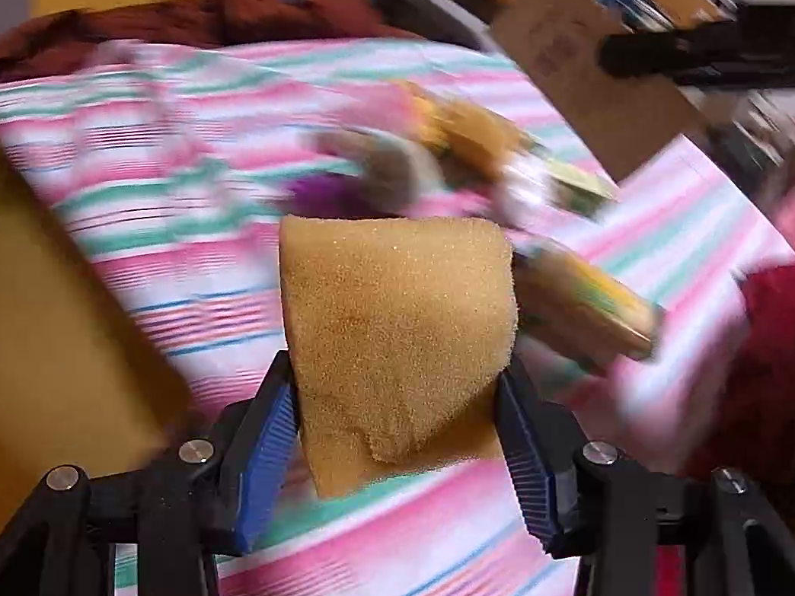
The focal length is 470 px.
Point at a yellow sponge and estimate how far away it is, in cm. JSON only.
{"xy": [398, 322], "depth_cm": 10.7}
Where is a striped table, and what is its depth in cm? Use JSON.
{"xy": [194, 177], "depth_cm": 29.5}
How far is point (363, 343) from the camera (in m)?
0.11
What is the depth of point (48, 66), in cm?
48.0
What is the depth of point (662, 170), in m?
0.56
